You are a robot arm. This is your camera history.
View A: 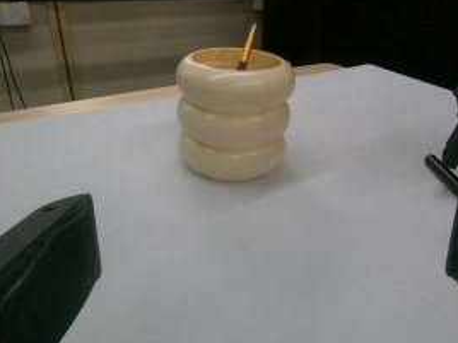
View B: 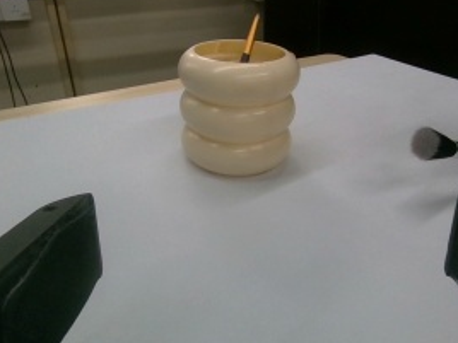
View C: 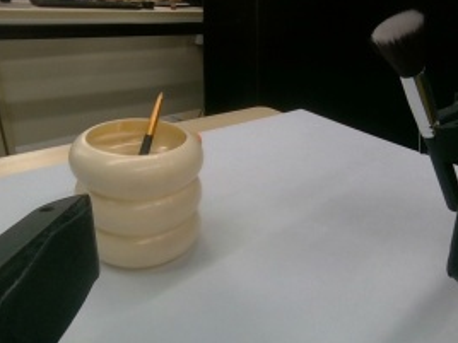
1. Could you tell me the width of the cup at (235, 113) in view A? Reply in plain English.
Best guess: 9.6 cm.
